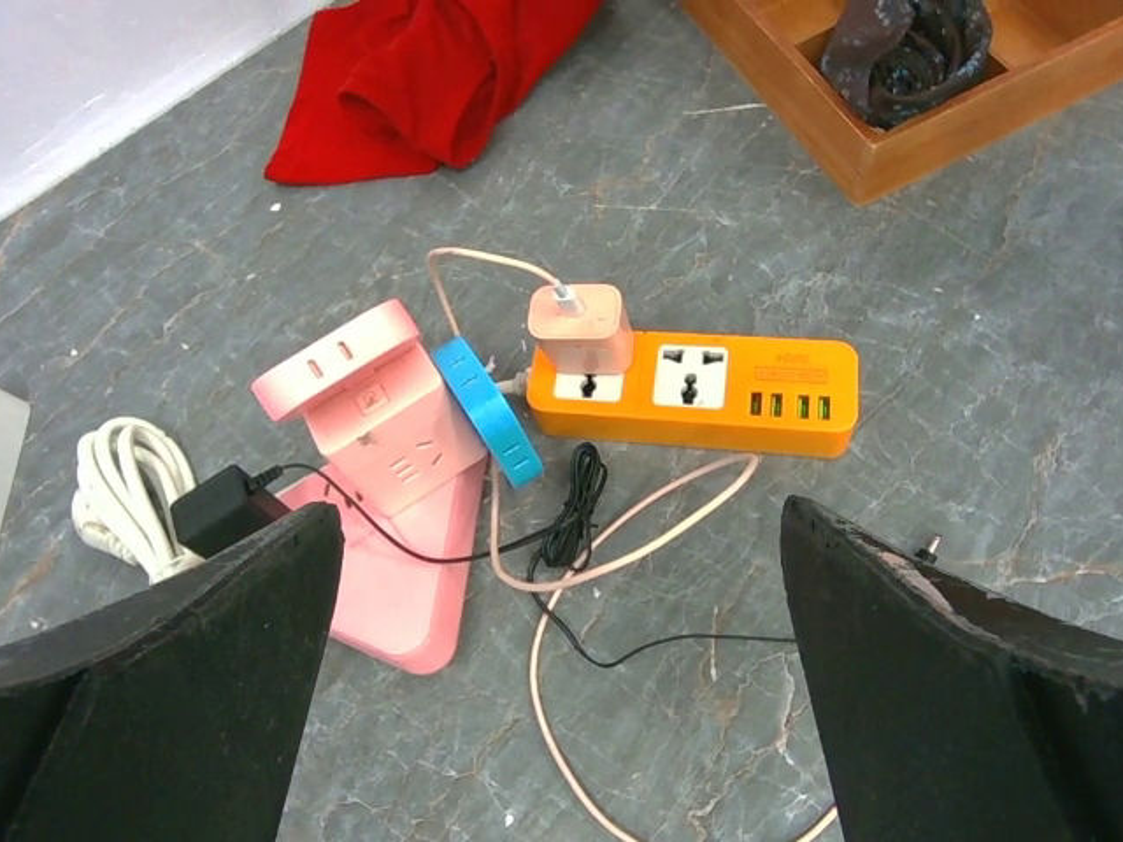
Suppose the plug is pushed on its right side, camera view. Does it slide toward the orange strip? No.
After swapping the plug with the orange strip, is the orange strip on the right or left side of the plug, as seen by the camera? Left.
